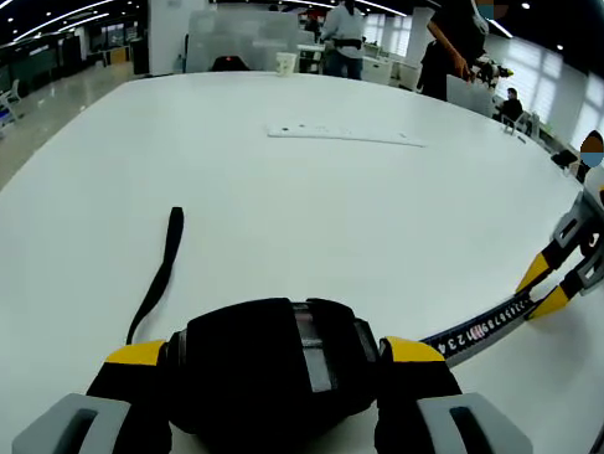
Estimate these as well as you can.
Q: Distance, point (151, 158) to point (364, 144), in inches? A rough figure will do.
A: Measured in 3D, the distance from point (151, 158) to point (364, 144) is 13 in.
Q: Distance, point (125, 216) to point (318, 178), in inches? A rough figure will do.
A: Measured in 3D, the distance from point (125, 216) to point (318, 178) is 9 in.
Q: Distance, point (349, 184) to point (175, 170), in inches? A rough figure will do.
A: Measured in 3D, the distance from point (349, 184) to point (175, 170) is 8 in.
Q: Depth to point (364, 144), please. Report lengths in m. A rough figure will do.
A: Relative to the camera, point (364, 144) sits at a depth of 0.42 m.
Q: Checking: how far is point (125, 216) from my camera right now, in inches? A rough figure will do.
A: From the lens, point (125, 216) is about 9 in away.
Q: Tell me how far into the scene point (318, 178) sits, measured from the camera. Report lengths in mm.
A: Point (318, 178) sits 315 mm from the camera.
